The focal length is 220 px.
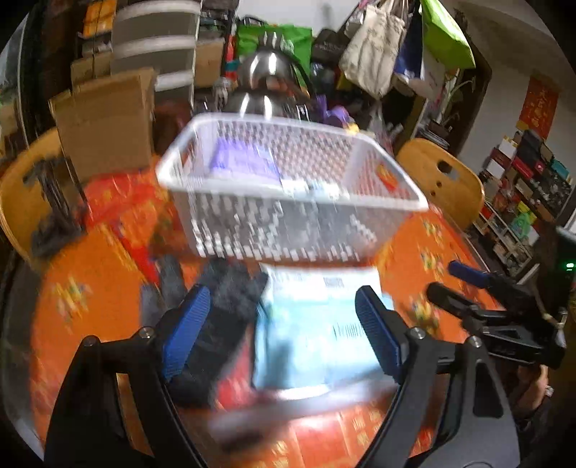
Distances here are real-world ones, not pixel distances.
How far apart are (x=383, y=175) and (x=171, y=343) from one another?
0.339 meters

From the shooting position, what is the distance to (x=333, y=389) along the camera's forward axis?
0.169 meters

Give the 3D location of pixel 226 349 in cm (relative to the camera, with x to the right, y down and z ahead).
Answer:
(-5.2, 11.4, 18.0)

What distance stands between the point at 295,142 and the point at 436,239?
0.347 metres

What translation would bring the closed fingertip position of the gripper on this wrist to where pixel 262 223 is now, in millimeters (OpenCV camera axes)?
(-18, -39, 79)

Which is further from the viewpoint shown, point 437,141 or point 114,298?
point 437,141

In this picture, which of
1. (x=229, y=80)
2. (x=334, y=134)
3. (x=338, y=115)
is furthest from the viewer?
(x=338, y=115)

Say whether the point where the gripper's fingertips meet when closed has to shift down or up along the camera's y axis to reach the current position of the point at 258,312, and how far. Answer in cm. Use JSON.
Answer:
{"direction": "down", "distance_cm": 4.9}

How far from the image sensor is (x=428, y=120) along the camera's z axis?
1698mm

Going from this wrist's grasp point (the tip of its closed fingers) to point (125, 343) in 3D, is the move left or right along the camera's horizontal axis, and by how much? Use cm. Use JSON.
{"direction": "left", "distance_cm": 5.9}

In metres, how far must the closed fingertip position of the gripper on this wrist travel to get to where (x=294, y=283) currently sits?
0.120

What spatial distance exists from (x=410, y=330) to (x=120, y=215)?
38.9 centimetres

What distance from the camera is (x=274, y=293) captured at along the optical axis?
0.233 metres

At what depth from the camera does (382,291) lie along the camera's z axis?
10.90 inches

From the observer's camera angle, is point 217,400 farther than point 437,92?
No

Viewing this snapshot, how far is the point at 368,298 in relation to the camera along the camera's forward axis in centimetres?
9.8

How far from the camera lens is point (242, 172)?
26.6 centimetres

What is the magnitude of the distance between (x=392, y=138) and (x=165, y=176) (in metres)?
0.975

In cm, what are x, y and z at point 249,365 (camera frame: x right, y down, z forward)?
(-3.1, 13.3, 18.3)

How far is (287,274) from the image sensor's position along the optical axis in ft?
0.841

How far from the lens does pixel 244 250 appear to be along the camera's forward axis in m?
0.244

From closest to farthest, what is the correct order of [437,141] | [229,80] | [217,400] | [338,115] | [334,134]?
[217,400], [334,134], [229,80], [338,115], [437,141]

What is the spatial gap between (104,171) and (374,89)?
0.923 metres

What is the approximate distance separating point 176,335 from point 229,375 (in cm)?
13.8

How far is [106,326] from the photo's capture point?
0.176 meters

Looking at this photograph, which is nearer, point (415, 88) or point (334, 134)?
point (334, 134)

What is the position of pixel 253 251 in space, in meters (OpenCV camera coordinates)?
(-0.031, 0.027, 0.248)
